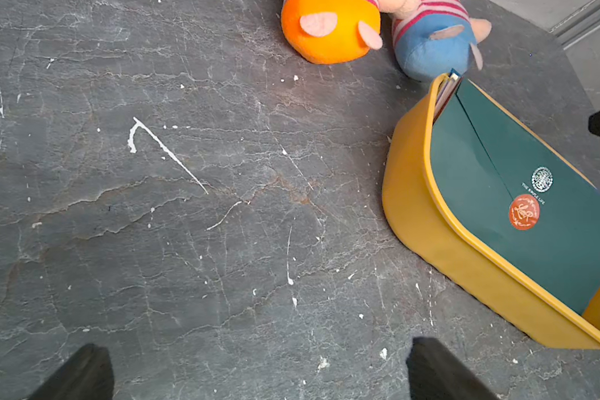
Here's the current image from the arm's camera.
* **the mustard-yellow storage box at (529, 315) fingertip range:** 31.7 centimeters
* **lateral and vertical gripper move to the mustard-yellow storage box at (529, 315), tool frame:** right by 22.0 centimeters, then down by 16.5 centimeters
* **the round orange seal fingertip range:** 32.2 centimeters
